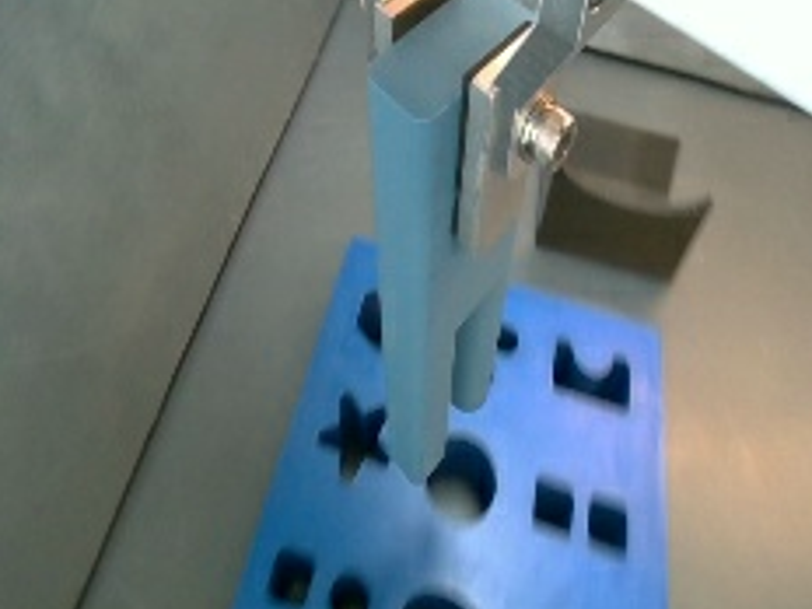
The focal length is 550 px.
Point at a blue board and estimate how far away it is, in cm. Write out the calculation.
Position in the image: (519, 589)
Edges: (278, 466), (667, 579)
Apparent size = √((667 - 278)² + (579 - 466)²) = 405 px
Actual size ≈ 23.1 cm
Depth = focal length × actual size / apparent size = 550 × 23.1 / 405 = 31.4 cm
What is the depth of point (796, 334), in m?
0.453
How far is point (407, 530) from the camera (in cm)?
31.5
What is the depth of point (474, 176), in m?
0.123
